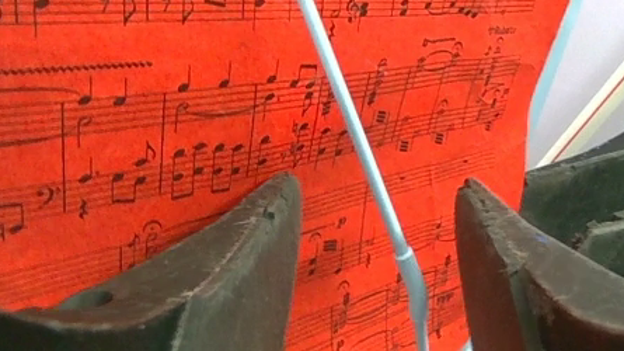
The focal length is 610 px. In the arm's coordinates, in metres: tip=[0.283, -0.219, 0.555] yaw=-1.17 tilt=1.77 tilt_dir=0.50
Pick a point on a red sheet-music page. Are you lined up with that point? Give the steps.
Red sheet-music page: pixel (62, 82)
Going straight down, the gripper lands at: (329, 254)
Gap right in the picture: about -0.068 m
Gap up in the picture: about -0.020 m (as if seen from straight overhead; perspective puts the point's pixel above the landing spot)
Picture right, in the arm's axes = (cos(yaw), sin(yaw)) = (cos(-1.17), sin(-1.17)) = (0.390, -0.921)
Picture up, in the arm's axes = (-sin(yaw), cos(yaw)) = (0.921, 0.390)
Move = gap right * picture right + gap up * picture up = -0.068 * (0.390, -0.921) + (-0.020) * (0.921, 0.390) = (-0.045, 0.055) m
Goal = tip + move = (0.283, -0.219) + (-0.045, 0.055) = (0.238, -0.164) m
Distance to move = sqrt((-0.045)^2 + 0.055^2) = 0.071 m
Lined up (within 0.02 m)? 0.071 >= 0.02, so no
